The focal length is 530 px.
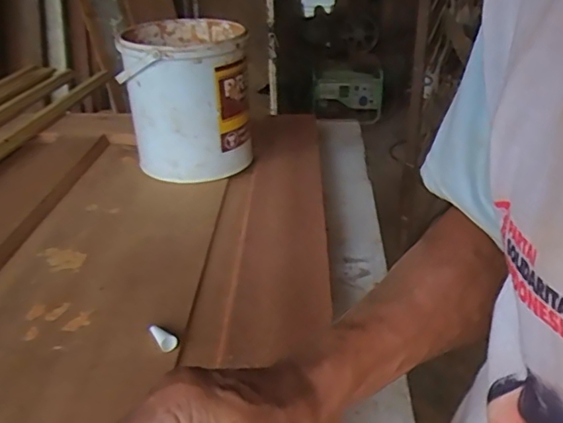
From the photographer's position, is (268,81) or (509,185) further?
(268,81)

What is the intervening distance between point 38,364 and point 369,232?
412mm

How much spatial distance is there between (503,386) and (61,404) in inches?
12.77

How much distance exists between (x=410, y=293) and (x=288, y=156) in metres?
0.520

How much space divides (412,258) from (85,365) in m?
0.286

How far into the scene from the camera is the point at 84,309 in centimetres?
51.5

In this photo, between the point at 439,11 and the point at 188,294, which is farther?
the point at 439,11

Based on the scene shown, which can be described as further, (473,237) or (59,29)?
(59,29)

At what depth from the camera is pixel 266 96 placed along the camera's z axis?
8.093 ft

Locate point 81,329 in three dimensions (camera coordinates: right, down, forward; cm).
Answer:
(-18.4, 10.9, 49.1)

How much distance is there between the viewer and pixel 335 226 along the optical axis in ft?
2.273

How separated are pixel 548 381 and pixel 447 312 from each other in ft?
0.336

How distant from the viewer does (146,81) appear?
70.0 centimetres

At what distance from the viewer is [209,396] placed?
27.8 centimetres

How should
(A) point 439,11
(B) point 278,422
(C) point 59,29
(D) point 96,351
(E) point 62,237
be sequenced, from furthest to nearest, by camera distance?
(C) point 59,29
(A) point 439,11
(E) point 62,237
(D) point 96,351
(B) point 278,422

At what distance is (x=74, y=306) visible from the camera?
1.703 ft

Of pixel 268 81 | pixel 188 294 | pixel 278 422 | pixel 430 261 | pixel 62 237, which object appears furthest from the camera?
pixel 268 81

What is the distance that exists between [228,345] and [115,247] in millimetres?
217

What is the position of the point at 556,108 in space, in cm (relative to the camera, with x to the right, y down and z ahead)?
(12.2, -4.5, 23.3)

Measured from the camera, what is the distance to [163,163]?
75.1 cm

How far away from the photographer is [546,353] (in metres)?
0.262

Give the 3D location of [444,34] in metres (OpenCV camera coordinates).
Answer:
(0.568, -0.615, 1.853)

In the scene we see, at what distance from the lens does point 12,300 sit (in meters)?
0.525
